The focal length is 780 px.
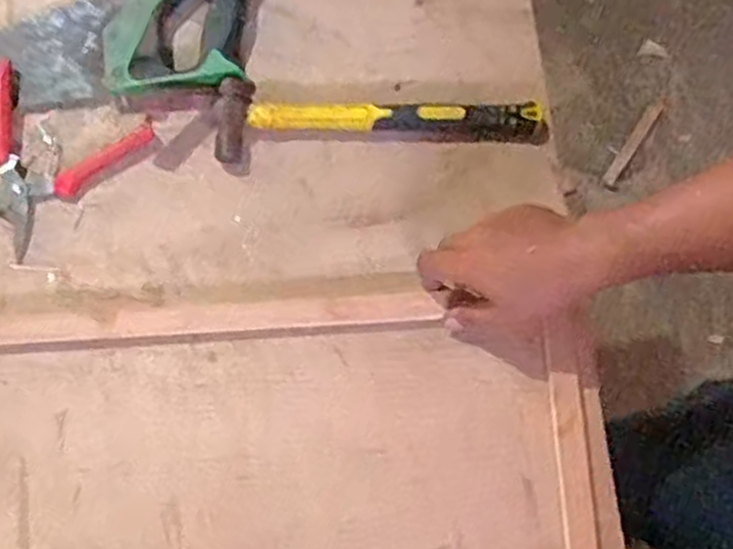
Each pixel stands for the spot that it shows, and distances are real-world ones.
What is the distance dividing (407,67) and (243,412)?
346 millimetres

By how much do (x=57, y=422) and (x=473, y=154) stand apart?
42.5 cm

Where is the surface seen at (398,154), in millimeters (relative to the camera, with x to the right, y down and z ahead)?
(28, -107, 702)

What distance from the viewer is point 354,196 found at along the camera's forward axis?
693 mm

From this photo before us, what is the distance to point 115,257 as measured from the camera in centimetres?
68.0

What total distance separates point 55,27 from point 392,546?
0.55m

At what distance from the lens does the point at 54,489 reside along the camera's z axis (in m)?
0.62

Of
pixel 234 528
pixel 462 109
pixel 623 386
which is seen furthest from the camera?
pixel 623 386

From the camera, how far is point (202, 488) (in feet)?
2.04

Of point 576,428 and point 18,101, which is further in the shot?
point 18,101

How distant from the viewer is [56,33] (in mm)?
726

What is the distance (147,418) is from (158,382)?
1.23 inches

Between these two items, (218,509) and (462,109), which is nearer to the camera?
(218,509)

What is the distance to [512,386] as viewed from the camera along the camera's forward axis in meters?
0.64

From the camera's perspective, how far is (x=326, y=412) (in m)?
0.65

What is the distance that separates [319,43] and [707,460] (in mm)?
500

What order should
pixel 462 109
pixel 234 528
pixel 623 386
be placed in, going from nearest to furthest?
pixel 234 528 → pixel 462 109 → pixel 623 386

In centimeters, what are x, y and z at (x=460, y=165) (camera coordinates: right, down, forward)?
(8.4, -9.7, 70.5)

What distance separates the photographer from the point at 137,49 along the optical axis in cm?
72.3

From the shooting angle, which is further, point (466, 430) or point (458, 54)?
point (458, 54)

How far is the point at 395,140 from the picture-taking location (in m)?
0.70

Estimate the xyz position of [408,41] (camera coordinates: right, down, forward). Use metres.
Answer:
(0.038, -0.214, 0.733)

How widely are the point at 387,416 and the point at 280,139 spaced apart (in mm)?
264
